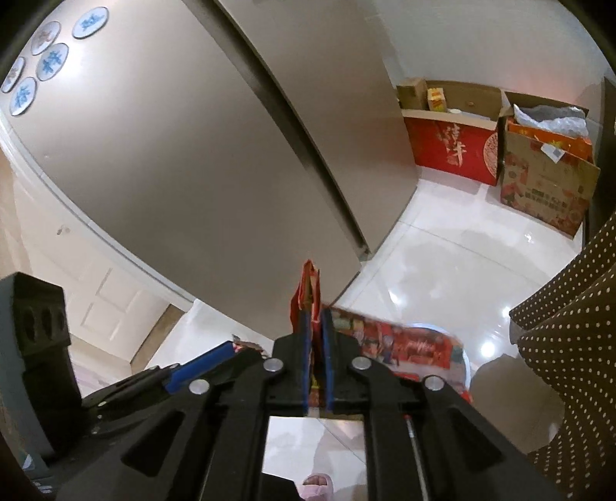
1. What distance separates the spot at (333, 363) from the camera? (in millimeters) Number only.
84
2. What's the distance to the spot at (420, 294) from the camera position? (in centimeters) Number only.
75.2
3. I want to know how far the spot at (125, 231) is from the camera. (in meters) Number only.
0.342
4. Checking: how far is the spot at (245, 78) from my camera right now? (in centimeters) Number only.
38.7
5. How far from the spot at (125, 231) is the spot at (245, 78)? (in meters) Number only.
0.398
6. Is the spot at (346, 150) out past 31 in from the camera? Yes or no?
No
